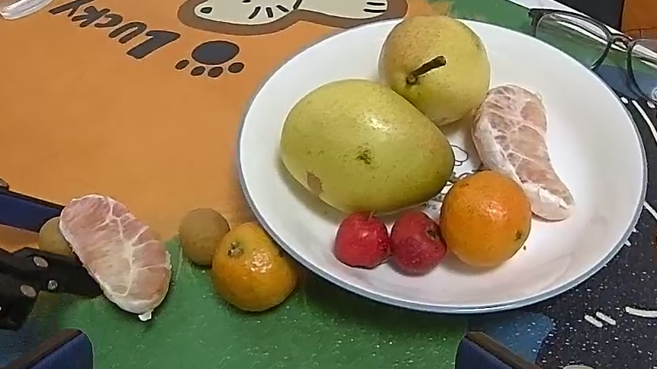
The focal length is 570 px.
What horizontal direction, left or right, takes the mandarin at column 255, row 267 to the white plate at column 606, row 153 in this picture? right
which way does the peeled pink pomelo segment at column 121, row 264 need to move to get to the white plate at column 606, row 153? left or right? right
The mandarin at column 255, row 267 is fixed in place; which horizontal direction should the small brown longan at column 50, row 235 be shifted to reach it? right
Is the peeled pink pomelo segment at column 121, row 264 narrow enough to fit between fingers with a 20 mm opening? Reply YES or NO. NO
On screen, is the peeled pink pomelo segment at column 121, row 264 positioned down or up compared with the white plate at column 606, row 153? down
